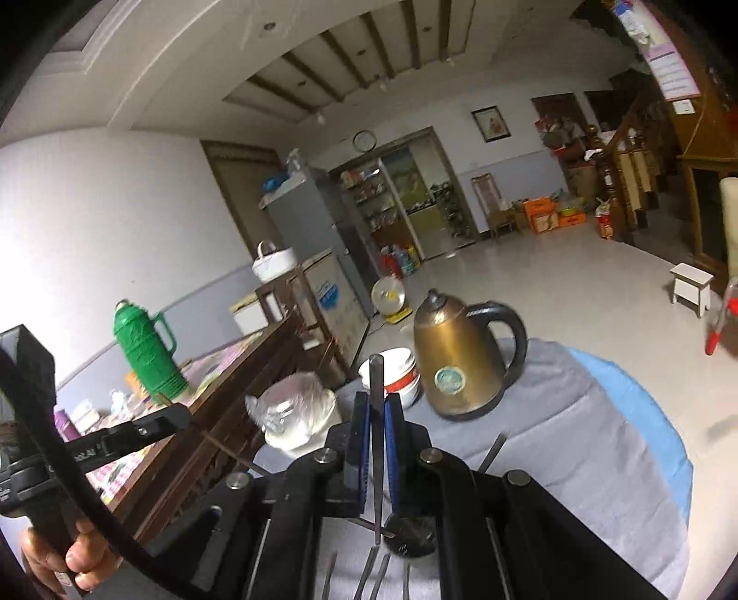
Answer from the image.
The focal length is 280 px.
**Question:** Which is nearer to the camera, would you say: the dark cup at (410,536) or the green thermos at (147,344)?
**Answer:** the dark cup

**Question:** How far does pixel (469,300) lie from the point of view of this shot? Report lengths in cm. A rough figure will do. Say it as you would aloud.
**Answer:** two hundred fifty-one centimetres

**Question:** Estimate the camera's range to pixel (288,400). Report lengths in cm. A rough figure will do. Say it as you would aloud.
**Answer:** fifty-three centimetres

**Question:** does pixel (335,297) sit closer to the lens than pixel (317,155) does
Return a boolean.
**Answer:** true

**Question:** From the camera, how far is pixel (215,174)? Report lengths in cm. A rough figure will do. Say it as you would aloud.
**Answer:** two hundred nineteen centimetres

